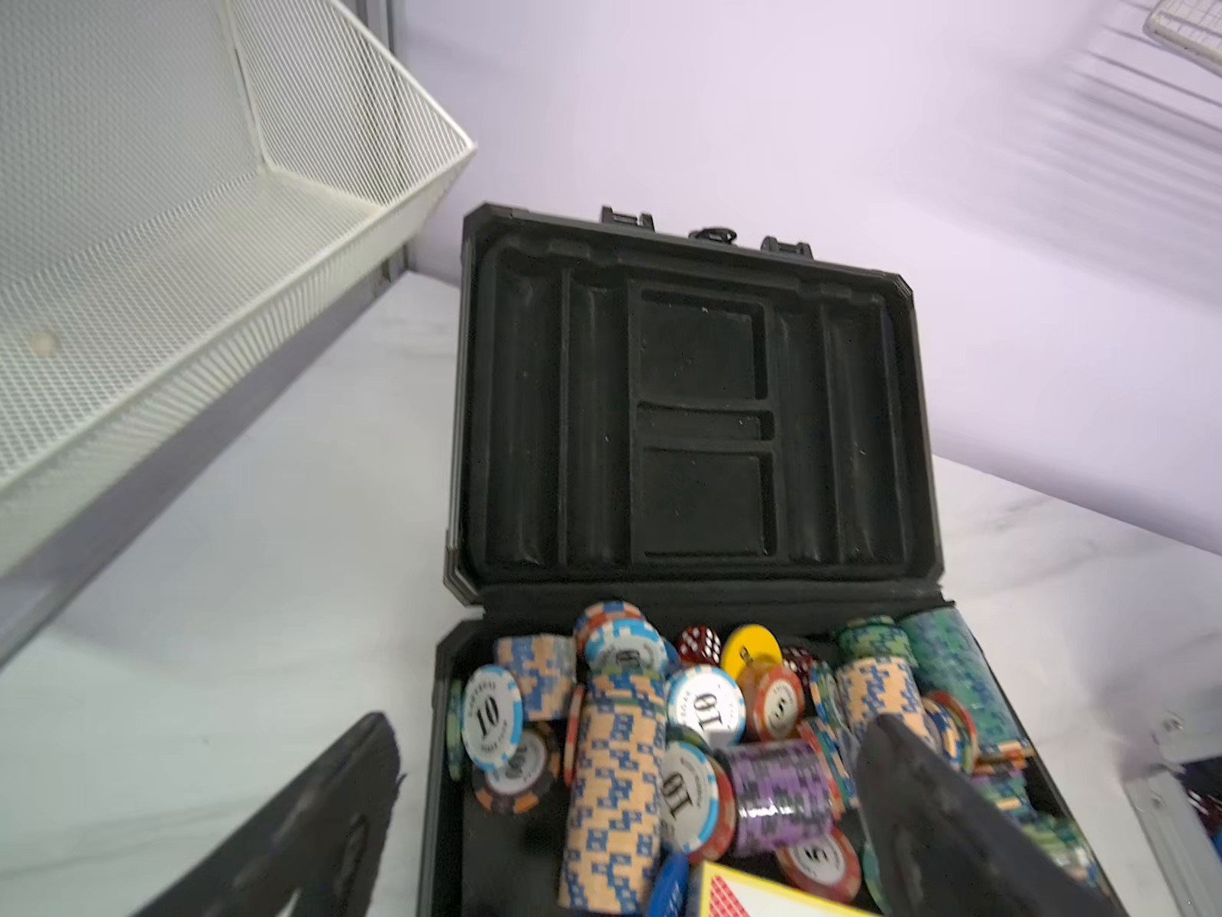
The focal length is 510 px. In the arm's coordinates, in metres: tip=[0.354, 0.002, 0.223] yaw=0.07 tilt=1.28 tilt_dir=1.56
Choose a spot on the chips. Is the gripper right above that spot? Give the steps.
Chips: at (613, 763)
Going straight down, the gripper lands at: (537, 898)
Gap right in the picture ≈ 0.024 m
Gap up in the picture ≈ 0.040 m
Picture right, in the arm's axes = (cos(yaw), sin(yaw)) = (cos(0.07), sin(0.07)) = (0.998, 0.070)
Picture up, in the arm's axes = (-sin(yaw), cos(yaw)) = (-0.070, 0.998)
Move = gap right × picture right + gap up × picture up = 0.024 × (0.998, 0.070) + 0.040 × (-0.070, 0.998) = (0.021, 0.042) m
Goal = tip + move = (0.354, 0.002) + (0.021, 0.042) = (0.375, 0.044) m
Length of the move = √(0.021² + 0.042²) = 0.047 m
Lined up (within 0.02 m)? 0.047 ≥ 0.02, so no
